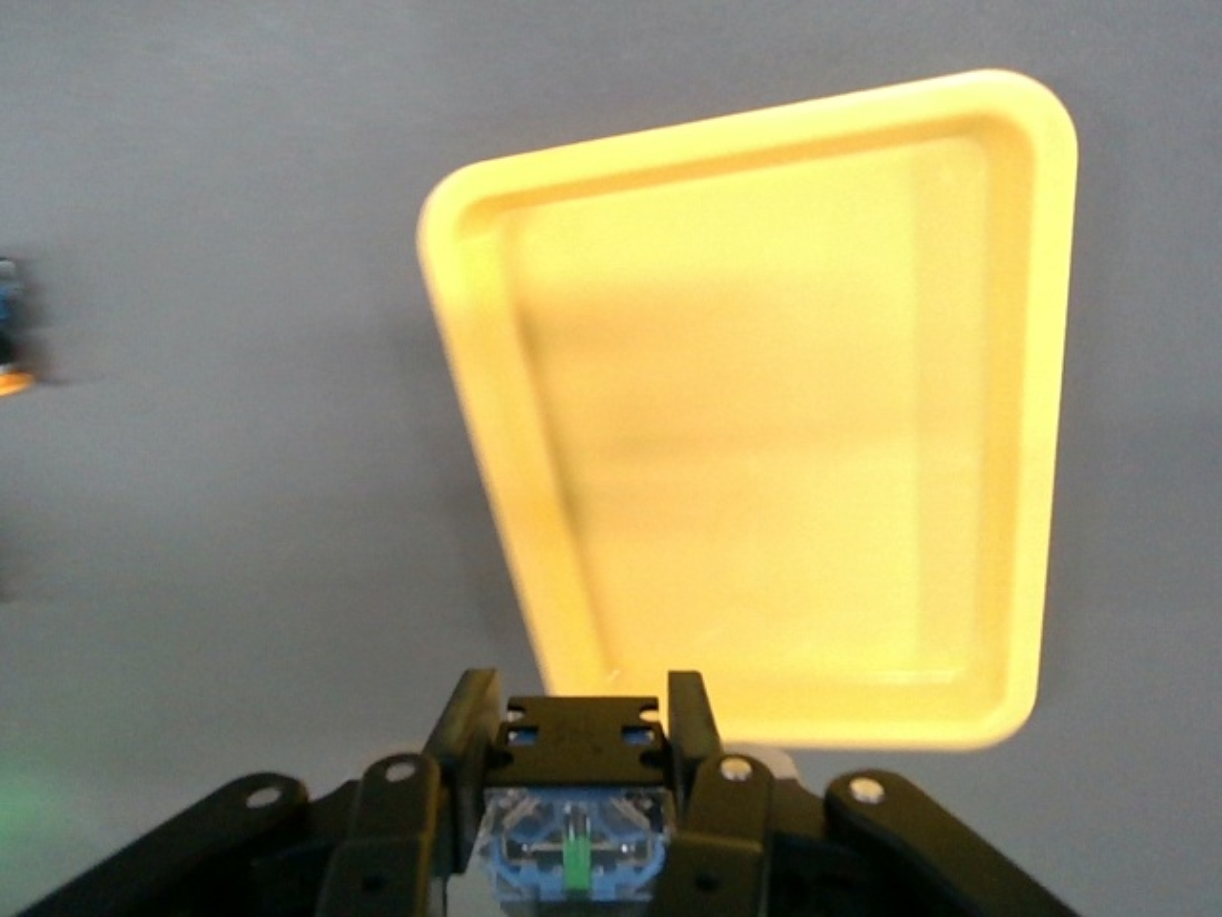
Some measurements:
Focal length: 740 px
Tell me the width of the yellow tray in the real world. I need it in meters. 0.262
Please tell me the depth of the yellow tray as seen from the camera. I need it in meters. 0.345
